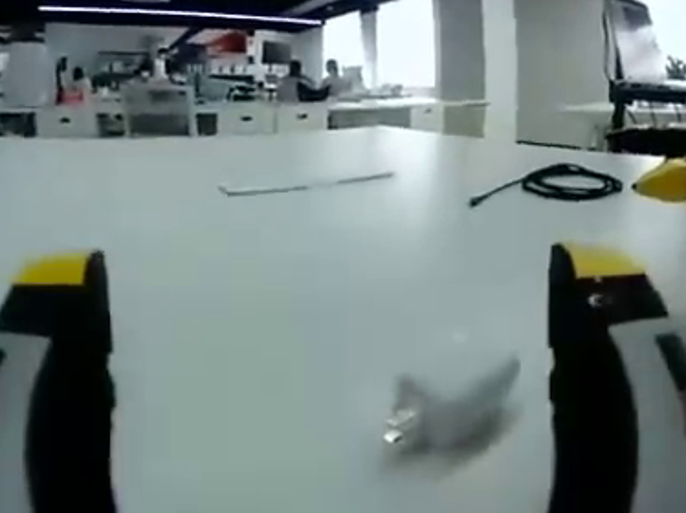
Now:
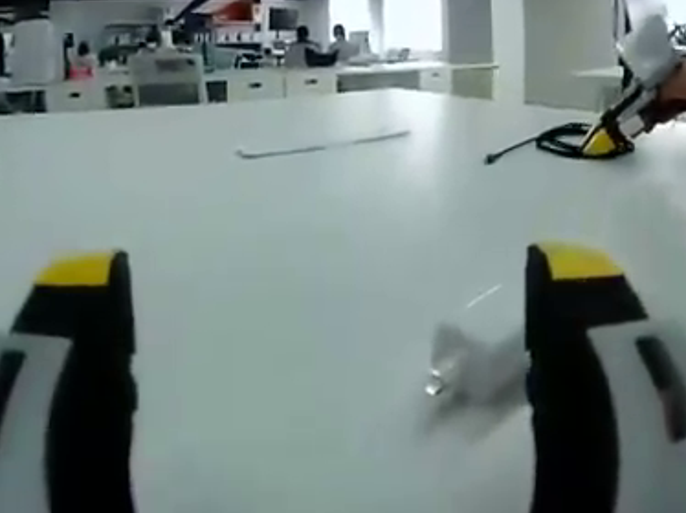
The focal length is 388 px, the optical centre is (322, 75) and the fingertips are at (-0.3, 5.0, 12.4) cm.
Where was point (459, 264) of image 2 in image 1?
[435, 308]
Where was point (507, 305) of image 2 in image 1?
[471, 355]
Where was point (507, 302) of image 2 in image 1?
[472, 352]
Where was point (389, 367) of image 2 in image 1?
[356, 407]
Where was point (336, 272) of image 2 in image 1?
[310, 313]
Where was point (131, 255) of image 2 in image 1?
[107, 255]
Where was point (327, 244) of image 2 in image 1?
[303, 285]
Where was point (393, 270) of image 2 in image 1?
[367, 312]
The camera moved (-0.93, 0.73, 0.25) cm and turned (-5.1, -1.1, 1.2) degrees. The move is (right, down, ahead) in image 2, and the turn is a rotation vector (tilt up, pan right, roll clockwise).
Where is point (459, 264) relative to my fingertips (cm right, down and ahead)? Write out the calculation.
In image 1: (435, 308)
Lens distortion: noticeable, but triangulation still works here
Without the rotation = (435, 308) rotated by (5.1, 1.1, -1.2) degrees = (442, 262)
Shift in x = 442 − 459 = -17 px
Pixels from centre = 442 − 322 = 120 px
Depth = (focal length × move right − pixels from centre × move ahead) / shift = (388 × (-0.93) − 120 × 0.25) / (-17) = (-360.84 − 30) / (-17) = -390.84 / (-17) = 23.0 cm
Right of the camera ≈ 9.4 cm
Down from the camera ≈ 12.9 cm
Offset = (right, down, depth) − fingertips = (9.4, 12.9, 23.0) − (-0.3, 5.0, 12.4) = (9.7, 7.9, 10.6) cm
Between the fingers? no
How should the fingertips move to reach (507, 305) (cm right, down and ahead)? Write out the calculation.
In image 1: (471, 355)
Lens distortion: too large to triangulate
Depth ≈ 13.2 cm
Right of the camera ≈ 8.0 cm
Down from the camera ≈ 10.0 cm
Offset = (right, down, depth) − fingertips = (8.0, 10.0, 13.2) − (-0.3, 5.0, 12.4) = (8.3, 5.0, 0.8) cm
Between the fingers? no
